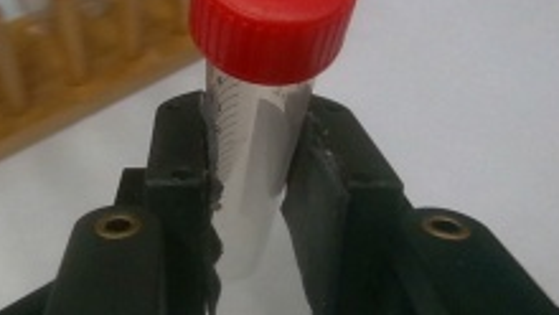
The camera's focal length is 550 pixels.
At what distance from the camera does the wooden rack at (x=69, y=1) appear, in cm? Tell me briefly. The z-distance from the camera to the wooden rack at (x=69, y=1) is 20.6 centimeters.
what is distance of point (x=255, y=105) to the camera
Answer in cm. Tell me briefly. Relative to the camera, point (x=255, y=105) sits at a depth of 7.4 centimeters.
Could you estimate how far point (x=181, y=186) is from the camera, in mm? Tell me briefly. The z-distance from the camera to point (x=181, y=186) is 76 millimeters.
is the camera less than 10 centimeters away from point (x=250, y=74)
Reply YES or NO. YES
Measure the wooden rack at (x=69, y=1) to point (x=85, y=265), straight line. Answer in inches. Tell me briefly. The distance separating the wooden rack at (x=69, y=1) and point (x=85, y=265) is roughly 6.8 inches.
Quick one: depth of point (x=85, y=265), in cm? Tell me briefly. The distance from the camera to point (x=85, y=265) is 6.3 centimeters.
